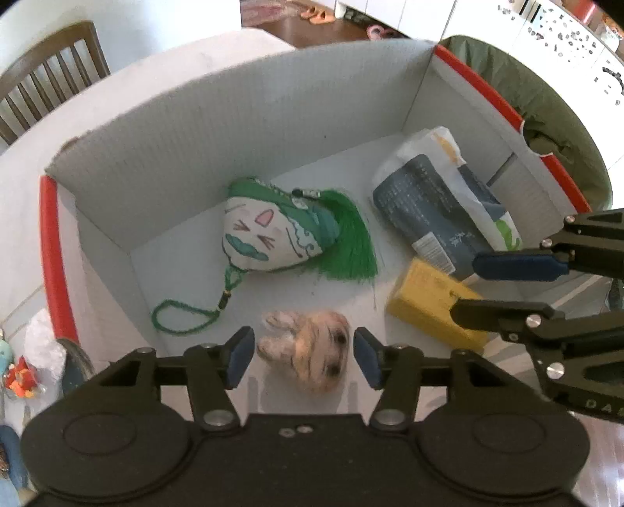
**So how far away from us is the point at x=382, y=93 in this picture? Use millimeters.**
Roughly 194 mm.

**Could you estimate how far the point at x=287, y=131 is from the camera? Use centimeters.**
Close to 18.7 cm.

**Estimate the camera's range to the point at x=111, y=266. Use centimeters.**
Maybe 15.0 cm.

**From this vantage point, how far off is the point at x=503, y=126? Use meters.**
It's roughly 0.155 m from the lens.

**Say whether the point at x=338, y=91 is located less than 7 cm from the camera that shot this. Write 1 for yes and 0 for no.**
0

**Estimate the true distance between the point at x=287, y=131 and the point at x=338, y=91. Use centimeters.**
It's about 4.6 cm.

